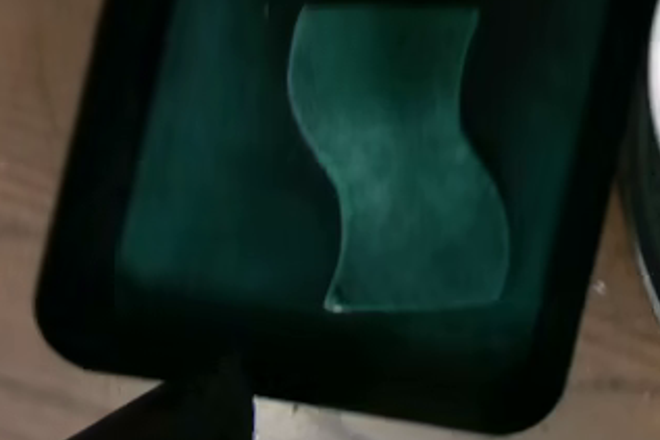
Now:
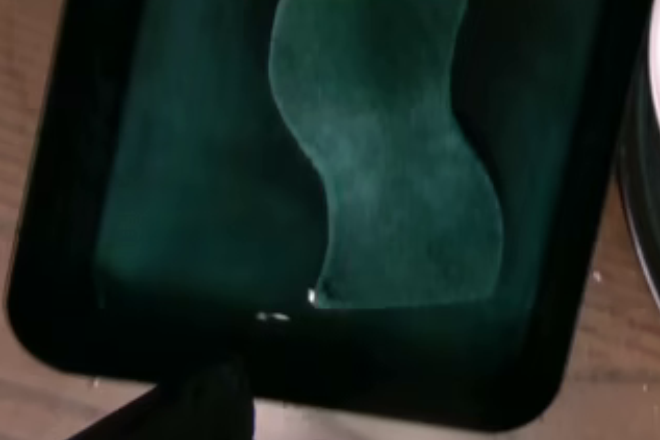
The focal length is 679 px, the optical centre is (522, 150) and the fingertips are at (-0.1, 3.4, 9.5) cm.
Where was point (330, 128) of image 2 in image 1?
[344, 138]
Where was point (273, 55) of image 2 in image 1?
[292, 69]
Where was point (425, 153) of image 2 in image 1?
[435, 163]
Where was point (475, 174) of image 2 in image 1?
[483, 184]
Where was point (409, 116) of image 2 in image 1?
[421, 128]
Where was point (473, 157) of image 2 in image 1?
[481, 168]
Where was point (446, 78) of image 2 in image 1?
[456, 92]
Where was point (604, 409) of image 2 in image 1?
[607, 417]
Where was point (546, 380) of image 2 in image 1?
[549, 385]
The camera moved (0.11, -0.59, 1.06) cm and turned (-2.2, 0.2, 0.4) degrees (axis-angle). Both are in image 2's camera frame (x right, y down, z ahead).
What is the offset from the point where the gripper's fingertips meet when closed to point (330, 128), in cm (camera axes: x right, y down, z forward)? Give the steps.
In image 1: (344, 138)
Lens distortion: small
Corrected for the turn = (344, 138) rotated by (2.2, -0.2, -0.4) degrees = (341, 113)
Parallax in y = 113 - 128 = -15 px
Pixels from centre = 113 - 150 = -37 px
Depth = (focal length × move down - pixels from centre × move ahead) / parallax = (679 × (-0.59) - (-37) × 1.06) / (-15) = (-400.61 - (-39.22)) / (-15) = -361.39 / (-15) = 24.1 cm
Right of the camera = (x - centre x) × depth / focal length = (330 - 522) × 24.1 / 679 = -6.8 cm
Down from the camera = (y - centre y) × depth / focal length = (128 - 150) × 24.1 / 679 = -0.8 cm
Offset = (right, down, depth) - fingertips = (-6.8, -0.8, 24.1) - (-0.1, 3.4, 9.5) = (-6.7, -4.2, 14.6) cm
If I closed now, would that point be between the fingertips? no
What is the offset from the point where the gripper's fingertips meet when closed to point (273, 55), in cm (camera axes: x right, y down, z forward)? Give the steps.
In image 1: (292, 69)
Lens distortion: small
Corrected for the turn = (292, 69) rotated by (2.2, -0.2, -0.4) degrees = (287, 44)
Parallax in x = 287 - 273 = 14 px
Pixels from centre = 287 - 522 = -235 px
Depth = (focal length × move right - pixels from centre × move ahead) / parallax = (679 × 0.11 - (-235) × 1.06) / 14 = (74.69 - (-249.1)) / 14 = 323.79 / 14 = 23.1 cm
Right of the camera = (x - centre x) × depth / focal length = (273 - 522) × 23.1 / 679 = -8.5 cm
Down from the camera = (y - centre y) × depth / focal length = (55 - 150) × 23.1 / 679 = -3.2 cm
Offset = (right, down, depth) - fingertips = (-8.5, -3.2, 23.1) - (-0.1, 3.4, 9.5) = (-8.4, -6.6, 13.6) cm
If I closed now, would that point be between the fingertips? no
